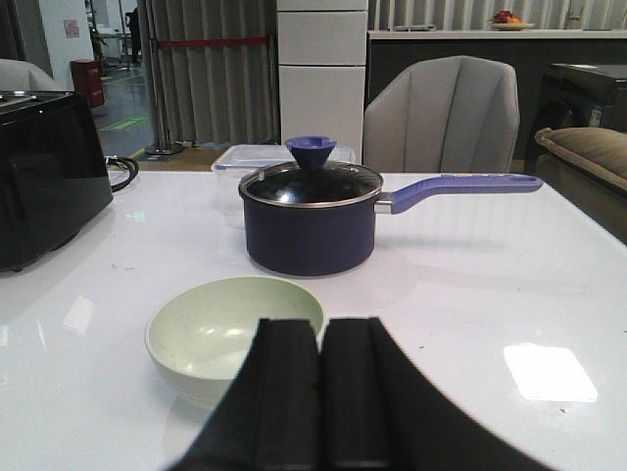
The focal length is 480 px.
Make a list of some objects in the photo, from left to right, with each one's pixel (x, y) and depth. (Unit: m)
1. black toaster: [54, 178], 0.590 m
2. light green bowl: [202, 338], 0.432 m
3. clear plastic container: [237, 161], 0.702 m
4. dark blue saucepan: [309, 215], 0.506 m
5. grey chair: [455, 113], 1.545 m
6. brown cushion: [602, 152], 1.381 m

